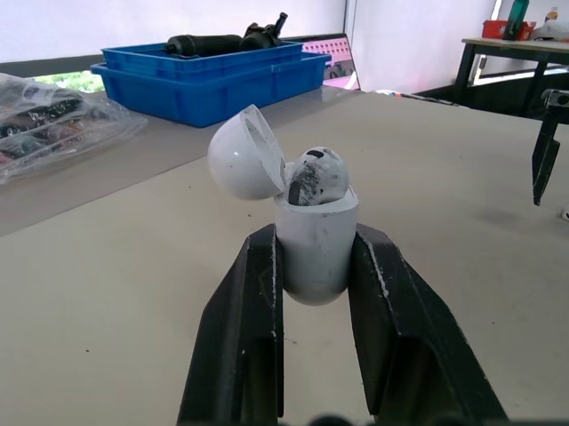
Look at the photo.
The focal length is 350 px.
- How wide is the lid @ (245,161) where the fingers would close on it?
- 0.7 inches wide.
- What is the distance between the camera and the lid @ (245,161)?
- The depth is 2.8 inches.
